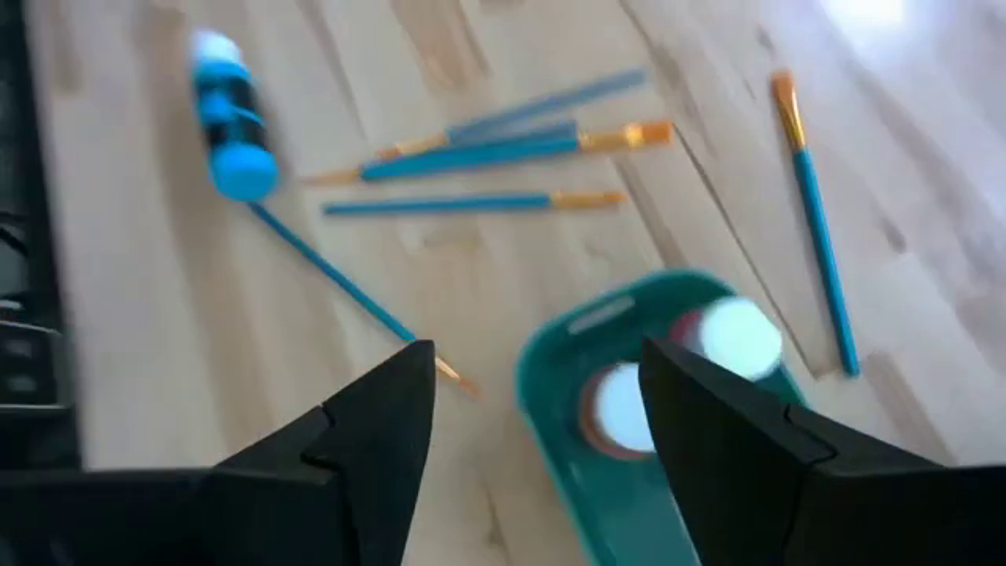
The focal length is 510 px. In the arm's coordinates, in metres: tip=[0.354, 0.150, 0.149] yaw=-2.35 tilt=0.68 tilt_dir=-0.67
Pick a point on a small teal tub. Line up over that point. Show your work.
Small teal tub: at (568, 365)
Spot straight below the gripper: (550, 410)
Gap right in the picture ≈ 0.009 m
Gap up in the picture ≈ 0.023 m
Picture right, in the arm's axes = (cos(yaw), sin(yaw)) = (cos(-2.35), sin(-2.35)) = (-0.703, -0.711)
Picture up, in the arm's axes = (-sin(yaw), cos(yaw)) = (0.711, -0.703)
Move = gap right * picture right + gap up * picture up = 0.009 * (-0.703, -0.711) + 0.023 * (0.711, -0.703) = (0.010, -0.023) m
Target = tip + move = (0.354, 0.150) + (0.010, -0.023) = (0.364, 0.127) m
Length of the move = sqrt(0.010^2 + (-0.023)^2) = 0.025 m
Lined up already (within 0.02 m)? 0.025 >= 0.02, so no
